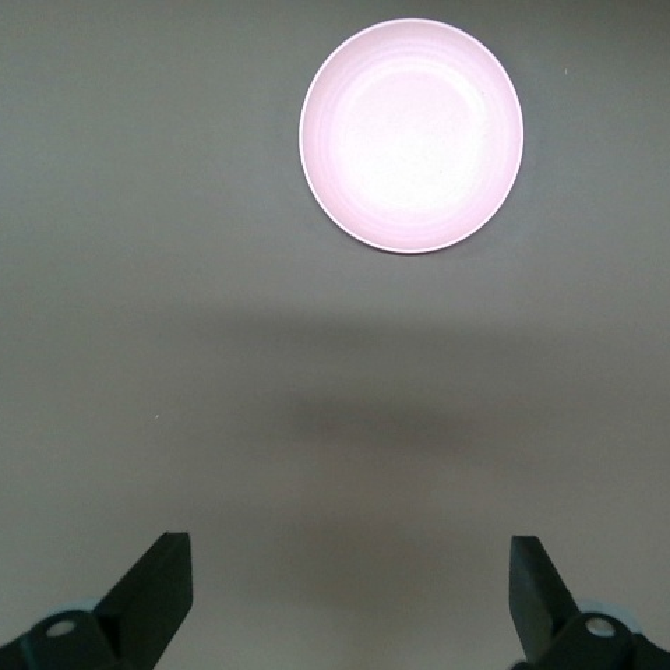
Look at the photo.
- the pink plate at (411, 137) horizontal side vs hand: Right
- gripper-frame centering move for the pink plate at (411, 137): 3 centimetres to the right; 22 centimetres up
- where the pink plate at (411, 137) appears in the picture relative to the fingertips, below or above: Above
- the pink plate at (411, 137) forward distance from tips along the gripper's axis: 35 centimetres
